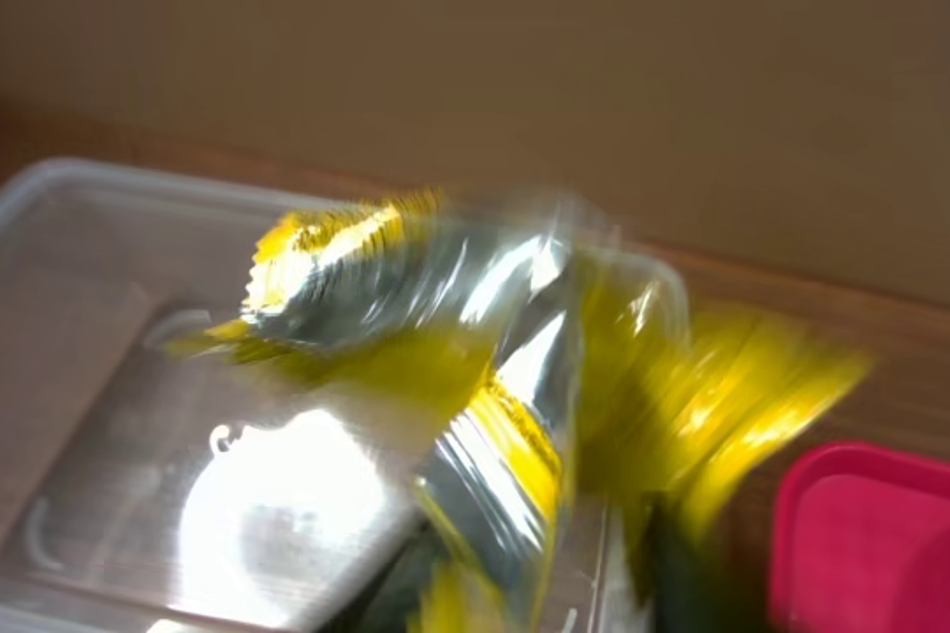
With the gripper as reference, the red tray @ (x=896, y=519) sits to the right.
Measured along the approach axis, the fingertips are short of the red tray @ (x=896, y=519) by 149 millimeters.
